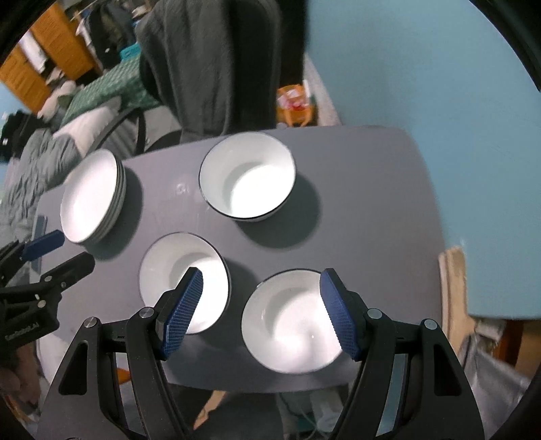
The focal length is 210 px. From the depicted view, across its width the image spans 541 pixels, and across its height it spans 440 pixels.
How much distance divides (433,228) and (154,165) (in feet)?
1.542

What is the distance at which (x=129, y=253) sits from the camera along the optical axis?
0.924 feet

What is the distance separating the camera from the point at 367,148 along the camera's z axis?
291mm

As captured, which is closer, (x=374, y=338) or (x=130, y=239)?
(x=374, y=338)

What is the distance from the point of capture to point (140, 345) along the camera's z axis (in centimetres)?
5.4

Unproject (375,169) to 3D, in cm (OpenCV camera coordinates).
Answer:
(16.8, -7.7, 28.0)

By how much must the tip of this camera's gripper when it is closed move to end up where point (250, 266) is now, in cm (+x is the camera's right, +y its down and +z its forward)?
(-1.8, 2.0, 13.2)

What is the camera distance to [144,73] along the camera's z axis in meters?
0.340

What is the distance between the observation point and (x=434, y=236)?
0.244 m

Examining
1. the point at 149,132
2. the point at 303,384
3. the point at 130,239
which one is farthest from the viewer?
the point at 149,132

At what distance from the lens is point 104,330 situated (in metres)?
0.060

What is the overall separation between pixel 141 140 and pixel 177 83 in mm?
278

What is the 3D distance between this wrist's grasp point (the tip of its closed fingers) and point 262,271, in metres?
0.132

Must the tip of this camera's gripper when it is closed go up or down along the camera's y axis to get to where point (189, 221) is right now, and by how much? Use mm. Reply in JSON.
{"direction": "up", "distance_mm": 36}

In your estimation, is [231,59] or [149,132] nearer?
[231,59]

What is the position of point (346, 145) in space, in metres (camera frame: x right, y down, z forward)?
(0.128, -0.118, 0.295)

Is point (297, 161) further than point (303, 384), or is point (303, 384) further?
point (297, 161)

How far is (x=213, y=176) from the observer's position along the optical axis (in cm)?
25.7

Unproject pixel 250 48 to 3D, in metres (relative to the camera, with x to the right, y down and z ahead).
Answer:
(-0.025, -0.307, 0.282)

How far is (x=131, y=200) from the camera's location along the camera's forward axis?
306 mm

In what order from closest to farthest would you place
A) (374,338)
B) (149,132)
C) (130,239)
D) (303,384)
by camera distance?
1. (374,338)
2. (303,384)
3. (130,239)
4. (149,132)

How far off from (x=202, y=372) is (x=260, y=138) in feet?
1.064

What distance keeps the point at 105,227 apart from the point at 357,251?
1.254ft

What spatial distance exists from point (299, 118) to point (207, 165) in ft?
2.120

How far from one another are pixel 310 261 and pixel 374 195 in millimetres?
133

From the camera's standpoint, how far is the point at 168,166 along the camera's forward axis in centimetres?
31.4

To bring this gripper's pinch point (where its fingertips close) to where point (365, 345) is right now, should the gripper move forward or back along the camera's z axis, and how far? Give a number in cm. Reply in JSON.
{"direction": "back", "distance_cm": 7.0}
